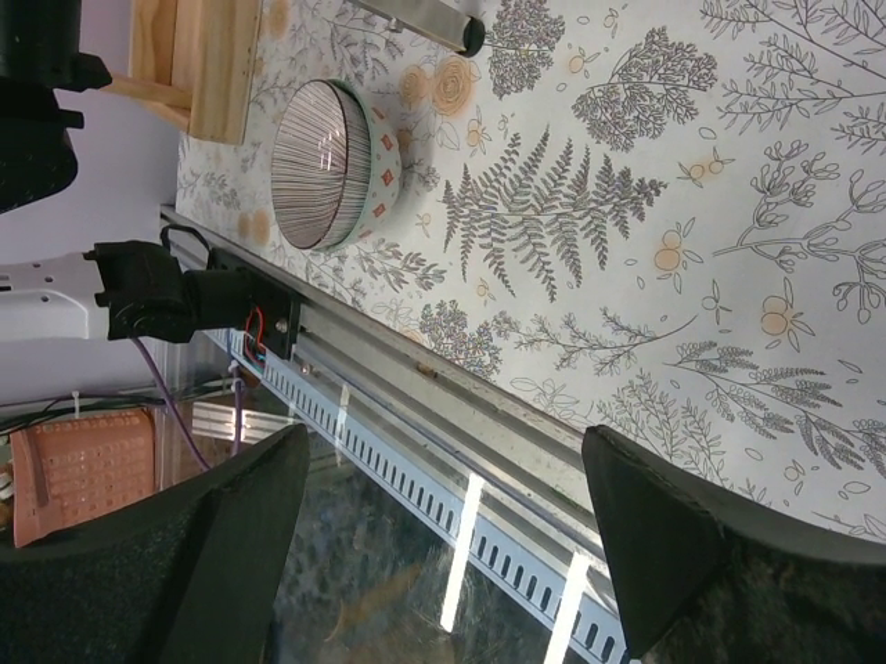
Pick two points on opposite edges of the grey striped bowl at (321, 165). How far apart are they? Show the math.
Real size ≈ 11.5 cm
Opposite edges: (321, 80), (321, 249)
Apparent size = 249 − 80 = 169 px
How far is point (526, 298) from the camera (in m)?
0.337
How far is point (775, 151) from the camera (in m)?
0.235
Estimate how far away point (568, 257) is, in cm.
31.4
